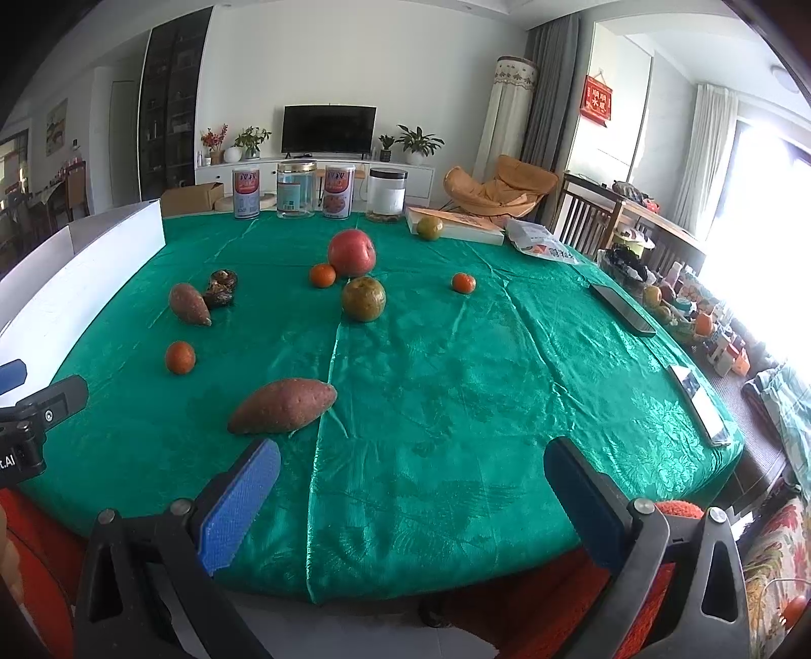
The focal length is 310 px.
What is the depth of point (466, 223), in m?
0.633
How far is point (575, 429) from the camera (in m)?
0.268
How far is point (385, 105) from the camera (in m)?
2.262
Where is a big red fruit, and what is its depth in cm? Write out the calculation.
Pixel: (350, 252)
Endpoints: (327, 252), (375, 252)
Size in the image = 375 − 327 = 48 px
Real size ≈ 6.5 cm
Depth = focal length × real size ÷ size in the image = 310 × 6.5 ÷ 48 = 42.0 cm
